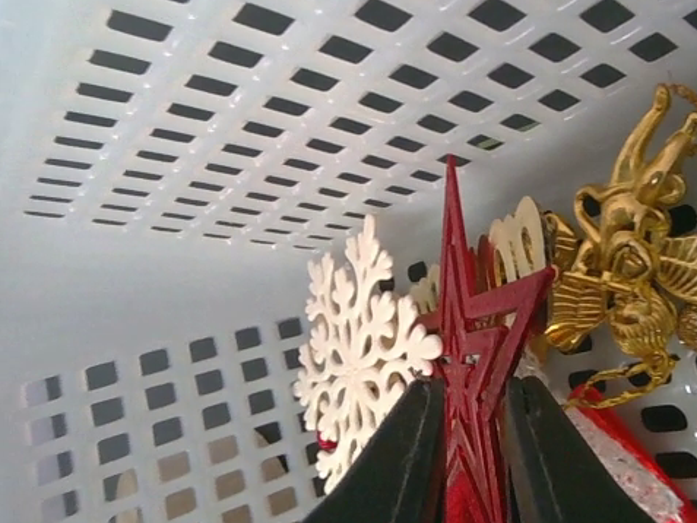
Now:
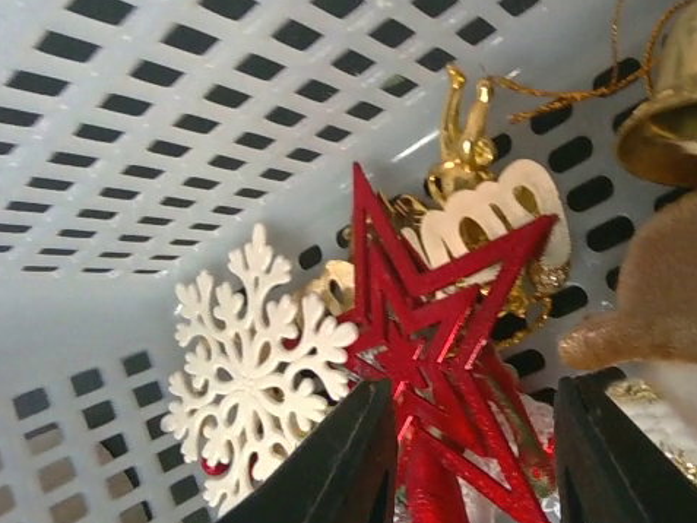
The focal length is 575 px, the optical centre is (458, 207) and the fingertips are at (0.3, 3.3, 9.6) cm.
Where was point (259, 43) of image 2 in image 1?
[412, 55]
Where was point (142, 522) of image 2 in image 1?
[279, 473]
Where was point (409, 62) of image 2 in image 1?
[572, 77]
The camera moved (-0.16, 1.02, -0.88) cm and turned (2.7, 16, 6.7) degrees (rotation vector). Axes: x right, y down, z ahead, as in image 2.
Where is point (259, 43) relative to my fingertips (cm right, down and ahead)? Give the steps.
Match in image 1: (412, 55)
Lens distortion: small
With the camera's turn undone = (412, 55) rotated by (-2.7, -16, -6.7) degrees = (227, 91)
Shift in y = 91 - 43 = 48 px
Pixels from centre = 91 - 207 = -116 px
Depth = (focal length * move down - pixels from centre * move ahead) / shift = (575 * 1.02 - (-116) * (-0.88)) / 48 = (586.5 - 102.08) / 48 = 484.42 / 48 = 10.1 cm
Right of the camera = (x - centre x) * depth / focal length = (259 - 458) * 10.1 / 575 = -3.5 cm
Down from the camera = (y - centre y) * depth / focal length = (43 - 207) * 10.1 / 575 = -2.9 cm
From the fingertips = (right, down, depth) - fingertips = (-3.5, -2.9, 10.1) - (0.3, 3.3, 9.6) = (-3.8, -6.2, 0.5) cm
Between the fingers? no
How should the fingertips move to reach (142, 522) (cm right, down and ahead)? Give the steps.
Match in image 1: (279, 473)
Lens distortion: small
With the camera's turn undone = (279, 473) rotated by (-2.7, -16, -6.7) degrees = (115, 578)
Shift in y = 578 - 522 = 56 px
Pixels from centre = 578 - 207 = 371 px
Depth = (focal length * move down - pixels from centre * move ahead) / shift = (575 * 1.02 - 371 * (-0.88)) / 56 = (586.5 - (-326.48)) / 56 = 912.98 / 56 = 16.3 cm
Right of the camera ≈ -9.1 cm
Down from the camera ≈ 9.1 cm
From the fingertips = (right, down, depth) - fingertips = (-9.1, 9.1, 16.3) - (0.3, 3.3, 9.6) = (-9.4, 5.8, 6.7) cm
Between the fingers? no
